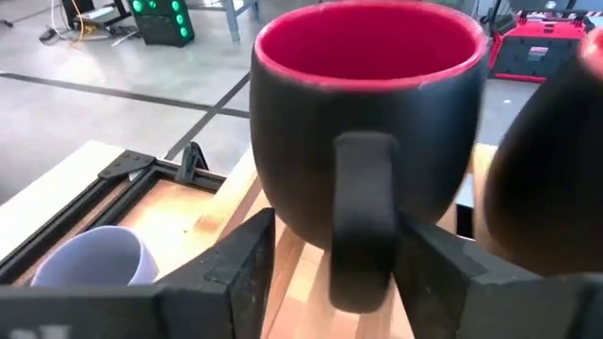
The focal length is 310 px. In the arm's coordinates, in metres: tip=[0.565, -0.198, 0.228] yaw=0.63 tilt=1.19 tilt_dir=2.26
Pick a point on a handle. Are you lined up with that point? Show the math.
Handle: pixel (365, 224)
Where the gripper would land if it went straight down: (331, 222)
Gap right in the image ≈ 0.008 m
Gap up in the image ≈ -0.017 m
Image right, in the arm's axes = (cos(yaw), sin(yaw)) = (cos(0.63), sin(0.63)) = (0.808, 0.589)
Image up, in the arm's axes = (-sin(yaw), cos(yaw)) = (-0.589, 0.808)
Move = gap right × image right + gap up × image up = 0.008 × (0.808, 0.589) + (-0.017) × (-0.589, 0.808) = (0.016, -0.009) m
Goal = tip + move = (0.565, -0.198) + (0.016, -0.009) = (0.581, -0.207) m
Distance to move = √(0.016² + (-0.009)²) = 0.018 m
Lined up (within 0.02 m)? 0.018 < 0.02, so yes
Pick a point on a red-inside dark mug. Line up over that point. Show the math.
Red-inside dark mug: pixel (369, 67)
Where the gripper would land if it went straight down: (331, 222)
Gap right in the image ≈ 0.026 m
Gap up in the image ≈ 0.079 m
Image right, in the arm's axes = (cos(yaw), sin(yaw)) = (cos(0.63), sin(0.63)) = (0.808, 0.589)
Image up, in the arm's axes = (-sin(yaw), cos(yaw)) = (-0.589, 0.808)
Move = gap right × image right + gap up × image up = 0.026 × (0.808, 0.589) + 0.079 × (-0.589, 0.808) = (-0.026, 0.079) m
Goal = tip + move = (0.565, -0.198) + (-0.026, 0.079) = (0.539, -0.119) m
Distance to move = √((-0.026)² + 0.079²) = 0.083 m
Already lined up (within 0.02 m)? 0.083 ≥ 0.02, so no
